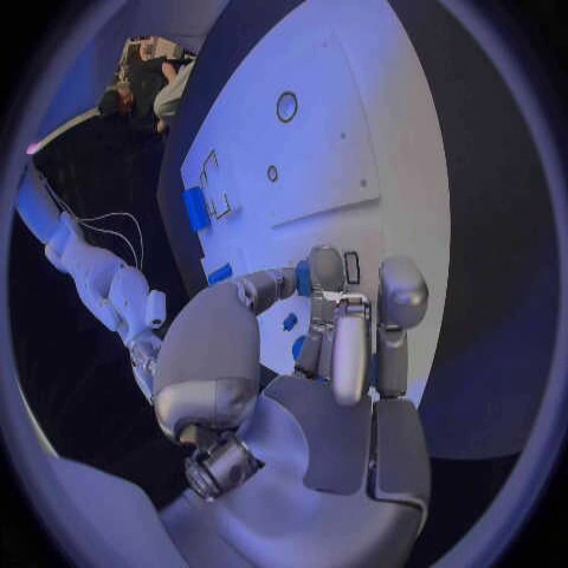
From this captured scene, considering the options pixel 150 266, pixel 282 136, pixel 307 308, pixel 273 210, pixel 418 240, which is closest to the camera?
pixel 418 240

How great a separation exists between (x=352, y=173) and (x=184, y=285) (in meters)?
0.65

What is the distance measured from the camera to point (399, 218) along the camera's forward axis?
9.4 cm

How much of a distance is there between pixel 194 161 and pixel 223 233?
0.12m

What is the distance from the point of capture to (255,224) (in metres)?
0.18

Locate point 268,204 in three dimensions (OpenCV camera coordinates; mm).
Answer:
(-17, -66, 156)

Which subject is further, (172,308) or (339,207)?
(172,308)

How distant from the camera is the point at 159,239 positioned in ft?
1.66

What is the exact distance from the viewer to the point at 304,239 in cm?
15.0

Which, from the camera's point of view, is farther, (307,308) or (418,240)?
(307,308)

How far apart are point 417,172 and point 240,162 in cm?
17.2

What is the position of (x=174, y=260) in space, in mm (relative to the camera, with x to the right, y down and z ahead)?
(-427, -73, 534)

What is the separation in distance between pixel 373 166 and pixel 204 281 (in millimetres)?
402

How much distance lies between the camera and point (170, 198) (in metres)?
0.37

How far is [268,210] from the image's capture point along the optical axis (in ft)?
0.52

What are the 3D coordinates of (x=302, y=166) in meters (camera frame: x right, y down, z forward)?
(0.014, -0.078, 0.118)

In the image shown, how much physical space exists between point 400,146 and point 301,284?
0.390ft

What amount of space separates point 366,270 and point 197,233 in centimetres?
33.4

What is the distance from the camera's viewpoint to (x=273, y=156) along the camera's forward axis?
131 millimetres

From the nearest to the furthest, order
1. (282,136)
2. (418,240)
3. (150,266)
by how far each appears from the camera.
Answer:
(418,240) → (282,136) → (150,266)

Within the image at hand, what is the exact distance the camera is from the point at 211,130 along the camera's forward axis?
174 millimetres

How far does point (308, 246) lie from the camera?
149 mm
